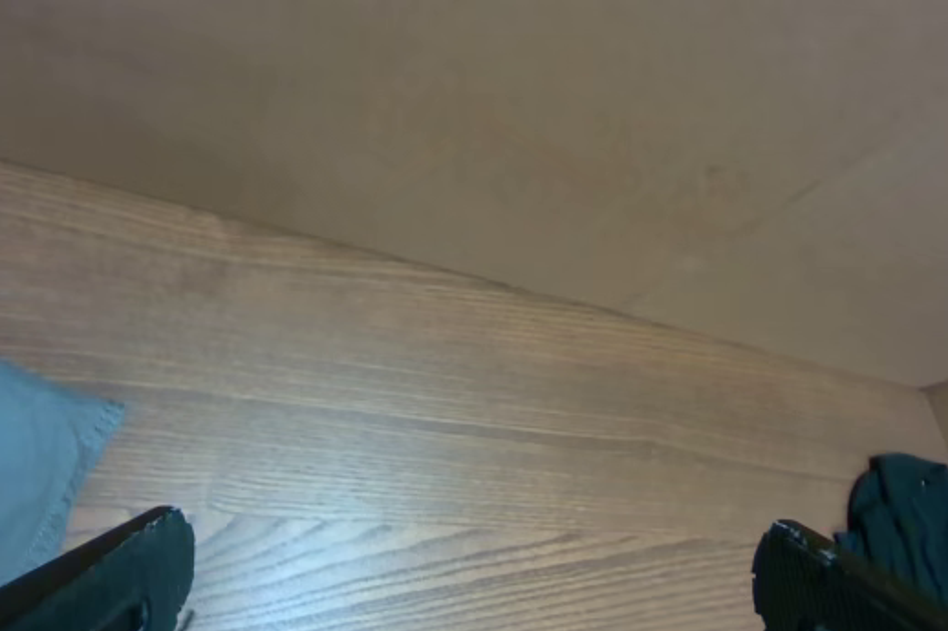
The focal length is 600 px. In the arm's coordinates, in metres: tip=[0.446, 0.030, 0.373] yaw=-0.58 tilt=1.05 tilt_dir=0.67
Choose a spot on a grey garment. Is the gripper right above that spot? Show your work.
Grey garment: pixel (10, 469)
Where the gripper would land: (197, 628)
Offset right in the picture ≈ -0.120 m
Offset up in the picture ≈ 0.073 m
Picture right, in the arm's axes = (cos(yaw), sin(yaw)) = (cos(-0.58), sin(-0.58)) = (0.836, -0.548)
Picture up, in the arm's axes = (-sin(yaw), cos(yaw)) = (0.548, 0.836)
Move = offset right * picture right + offset up * picture up = -0.120 * (0.836, -0.548) + 0.073 * (0.548, 0.836) = (-0.060, 0.127) m
Target = tip + move = (0.446, 0.030) + (-0.060, 0.127) = (0.386, 0.157) m
Length of the move = sqrt((-0.060)^2 + 0.127^2) = 0.140 m
Lined up (within 0.02 m)? 0.140 >= 0.02, so no
